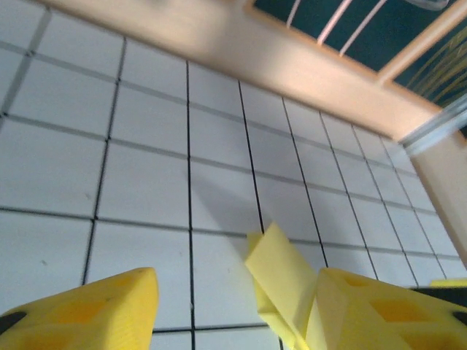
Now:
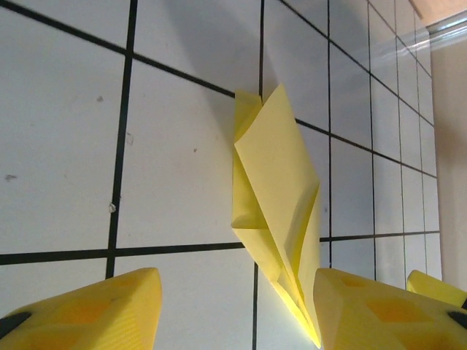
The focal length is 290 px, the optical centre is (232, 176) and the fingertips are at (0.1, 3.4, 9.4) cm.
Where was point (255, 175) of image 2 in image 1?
[263, 278]
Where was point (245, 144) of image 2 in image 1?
[252, 261]
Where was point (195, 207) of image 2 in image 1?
[233, 302]
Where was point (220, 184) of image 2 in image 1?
[246, 287]
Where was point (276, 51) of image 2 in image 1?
[268, 203]
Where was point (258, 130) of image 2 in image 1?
[263, 253]
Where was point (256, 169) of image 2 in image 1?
[265, 275]
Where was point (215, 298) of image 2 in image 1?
out of view
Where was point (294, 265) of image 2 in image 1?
[303, 334]
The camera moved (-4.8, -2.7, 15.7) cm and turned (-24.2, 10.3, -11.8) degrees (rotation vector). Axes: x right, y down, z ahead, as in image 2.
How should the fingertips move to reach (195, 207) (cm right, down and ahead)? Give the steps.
Same point in image 1: (233, 302)
Lens distortion: small
Without the rotation = (233, 302) rotated by (24.2, -10.3, 11.8) degrees = (170, 167)
Disparity in y = 167 − 207 = -40 px
Pixels from centre = 167 − 176 = -9 px
Depth = (focal length × move down − pixels from centre × move ahead) ÷ disparity = (290 × (-2.7) − (-9) × 15.7) ÷ (-40) = (-783 − (-141.3)) ÷ (-40) = -641.7 ÷ (-40) = 16.0 cm
Right of the camera = (x − centre x) × depth ÷ focal length = (195 − 232) × 16.0 ÷ 290 = -2.0 cm
Down from the camera = (y − centre y) × depth ÷ focal length = (207 − 176) × 16.0 ÷ 290 = 1.7 cm
From the fingertips = (right, down, depth) − fingertips = (-2.0, 1.7, 16.0) − (0.1, 3.4, 9.4) = (-2.1, -1.7, 6.6) cm
Is that point where the fingertips would close? no
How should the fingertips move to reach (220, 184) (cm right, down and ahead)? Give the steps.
Same point in image 1: (246, 287)
Lens distortion: small
Without the rotation = (246, 287) rotated by (24.2, -10.3, 11.8) degrees = (184, 156)
Disparity in x = 184 − 220 = -36 px
Pixels from centre = 184 − 232 = -48 px
Depth = (focal length × move right − pixels from centre × move ahead) ÷ disparity = (290 × (-4.8) − (-48) × 15.7) ÷ (-36) = (-1392 − (-753.6)) ÷ (-36) = -638.4 ÷ (-36) = 17.7 cm
Right of the camera = (x − centre x) × depth ÷ focal length = (220 − 232) × 17.7 ÷ 290 = -0.7 cm
Down from the camera = (y − centre y) × depth ÷ focal length = (184 − 176) × 17.7 ÷ 290 = 0.5 cm
From the fingertips = (right, down, depth) − fingertips = (-0.7, 0.5, 17.7) − (0.1, 3.4, 9.4) = (-0.8, -2.9, 8.3) cm
Is that point where the fingertips would close? no
